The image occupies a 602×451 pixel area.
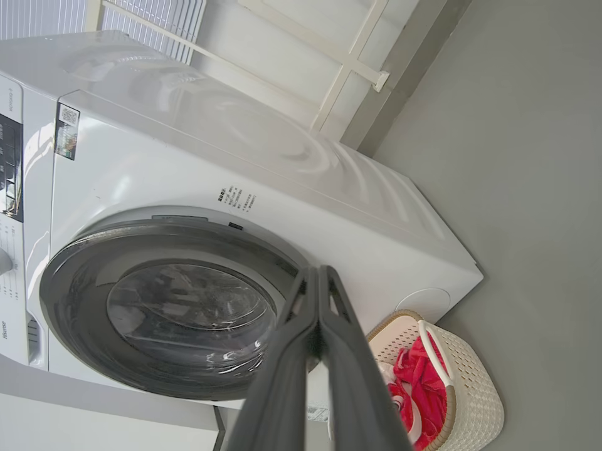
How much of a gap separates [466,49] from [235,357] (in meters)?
1.02

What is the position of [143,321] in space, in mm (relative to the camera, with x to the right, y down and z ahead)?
(-307, 186, 595)

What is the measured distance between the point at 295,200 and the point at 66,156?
0.30 m

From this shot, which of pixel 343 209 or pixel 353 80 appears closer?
pixel 343 209

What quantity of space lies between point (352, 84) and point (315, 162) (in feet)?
2.58

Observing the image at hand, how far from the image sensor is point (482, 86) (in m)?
0.74

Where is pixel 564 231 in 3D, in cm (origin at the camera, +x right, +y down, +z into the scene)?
(39.7, 0.9, 44.8)

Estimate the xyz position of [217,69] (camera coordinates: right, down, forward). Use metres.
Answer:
(-0.322, -0.599, 1.167)

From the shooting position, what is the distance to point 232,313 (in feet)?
2.02

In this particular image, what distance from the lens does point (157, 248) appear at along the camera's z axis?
1.387 ft

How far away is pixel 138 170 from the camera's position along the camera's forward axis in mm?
397

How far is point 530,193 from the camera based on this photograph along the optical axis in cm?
52.4

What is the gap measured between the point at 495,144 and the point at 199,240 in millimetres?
624

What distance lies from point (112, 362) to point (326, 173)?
53.4 cm

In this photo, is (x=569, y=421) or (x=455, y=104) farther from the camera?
(x=455, y=104)

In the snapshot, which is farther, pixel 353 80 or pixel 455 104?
pixel 353 80

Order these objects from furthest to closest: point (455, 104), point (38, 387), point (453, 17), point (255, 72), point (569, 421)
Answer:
point (38, 387) > point (255, 72) > point (453, 17) > point (455, 104) > point (569, 421)

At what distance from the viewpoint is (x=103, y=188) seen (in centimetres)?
40.8

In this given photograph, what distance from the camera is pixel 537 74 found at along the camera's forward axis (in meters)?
0.59

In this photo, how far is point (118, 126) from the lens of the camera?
1.208 ft

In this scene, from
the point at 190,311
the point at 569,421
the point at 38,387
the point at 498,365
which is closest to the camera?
the point at 569,421

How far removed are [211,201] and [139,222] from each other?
9.5 centimetres

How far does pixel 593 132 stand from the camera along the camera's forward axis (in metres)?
0.45
